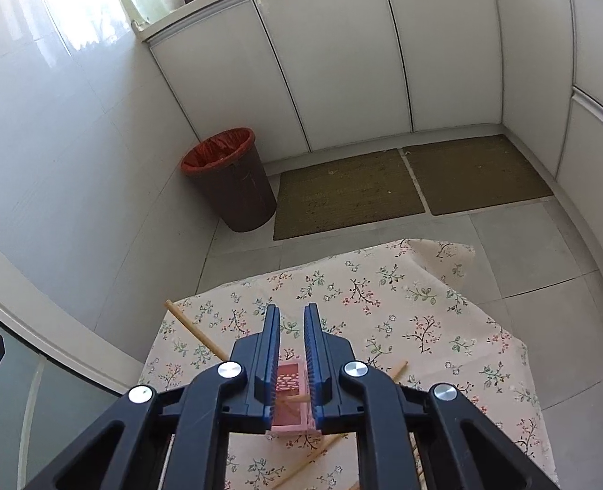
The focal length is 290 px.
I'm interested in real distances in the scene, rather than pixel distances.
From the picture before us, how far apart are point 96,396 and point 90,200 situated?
431mm

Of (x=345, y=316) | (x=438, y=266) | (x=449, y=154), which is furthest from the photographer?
(x=449, y=154)

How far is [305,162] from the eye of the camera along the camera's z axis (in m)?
1.14

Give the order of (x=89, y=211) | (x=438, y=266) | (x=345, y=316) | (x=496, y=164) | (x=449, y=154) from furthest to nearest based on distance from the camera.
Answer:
(x=449, y=154), (x=496, y=164), (x=89, y=211), (x=438, y=266), (x=345, y=316)

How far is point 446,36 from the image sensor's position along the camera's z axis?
0.68 meters

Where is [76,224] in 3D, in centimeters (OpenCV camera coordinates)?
(-48.9, -4.4, 49.0)

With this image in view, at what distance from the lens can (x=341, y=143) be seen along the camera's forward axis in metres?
1.05

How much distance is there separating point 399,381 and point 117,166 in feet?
2.54

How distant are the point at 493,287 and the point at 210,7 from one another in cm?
114.8

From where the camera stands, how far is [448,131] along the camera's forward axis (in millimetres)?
977

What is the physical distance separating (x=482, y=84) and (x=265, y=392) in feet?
3.82

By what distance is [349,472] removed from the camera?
0.26 m

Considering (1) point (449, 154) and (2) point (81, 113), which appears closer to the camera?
(2) point (81, 113)

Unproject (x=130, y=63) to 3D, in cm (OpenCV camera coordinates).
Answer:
(-52.9, -57.0, 65.5)

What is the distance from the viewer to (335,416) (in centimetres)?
6.2

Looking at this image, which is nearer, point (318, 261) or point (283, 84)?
point (318, 261)

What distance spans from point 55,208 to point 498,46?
1.38m

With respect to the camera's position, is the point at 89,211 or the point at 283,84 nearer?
the point at 89,211

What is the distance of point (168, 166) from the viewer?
844mm

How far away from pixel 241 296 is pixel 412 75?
88.5 centimetres

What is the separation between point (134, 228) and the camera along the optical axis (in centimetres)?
67.0

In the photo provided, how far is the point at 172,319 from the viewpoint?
0.50m

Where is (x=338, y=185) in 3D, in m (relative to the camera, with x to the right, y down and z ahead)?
(0.135, -0.217, 1.031)
